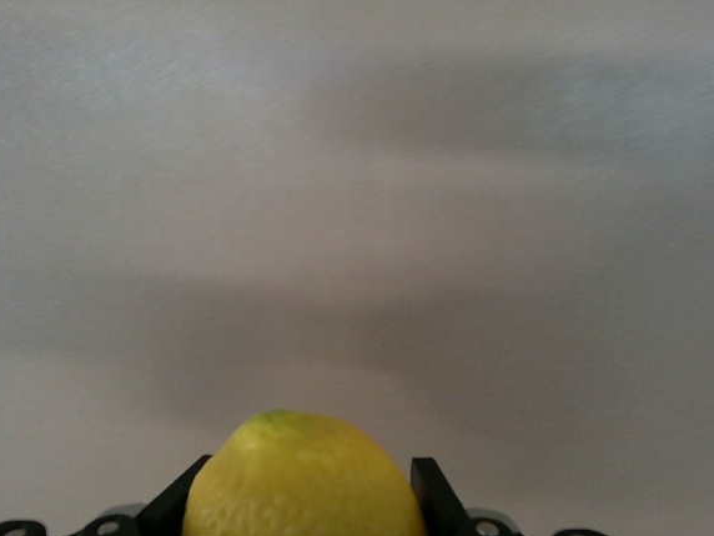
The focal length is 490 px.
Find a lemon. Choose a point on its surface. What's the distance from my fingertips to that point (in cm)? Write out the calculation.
Where the fingertips would meet: at (318, 488), depth ≈ 16.4 cm
Lemon: at (305, 510), depth ≈ 10.5 cm
Ahead = object depth - fingertip depth = 10.5 - 16.4 = -5.9 cm
Right of the fingertips ≈ 0.1 cm
Down from the fingertips ≈ -1.8 cm
Total distance = √(ahead² + right² + down²) = √((-5.9)² + 0.1² + (-1.8)²) = 6.2 cm
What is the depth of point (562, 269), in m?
0.226
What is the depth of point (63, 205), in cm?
21.5
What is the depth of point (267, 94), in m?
0.197
